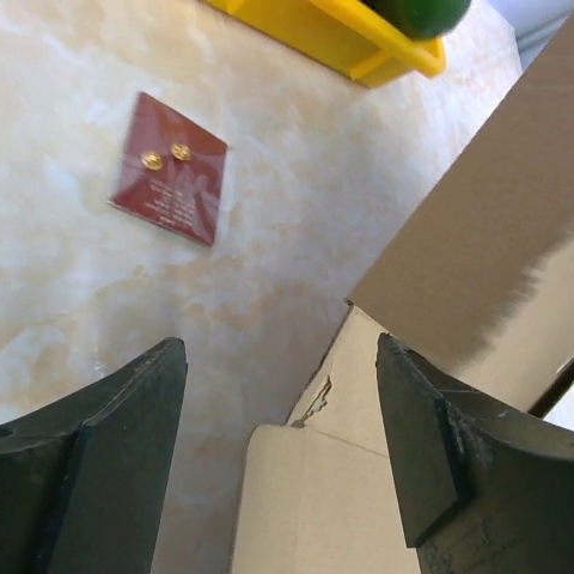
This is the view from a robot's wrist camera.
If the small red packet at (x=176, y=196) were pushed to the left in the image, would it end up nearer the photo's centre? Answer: no
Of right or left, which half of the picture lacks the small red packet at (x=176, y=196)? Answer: right
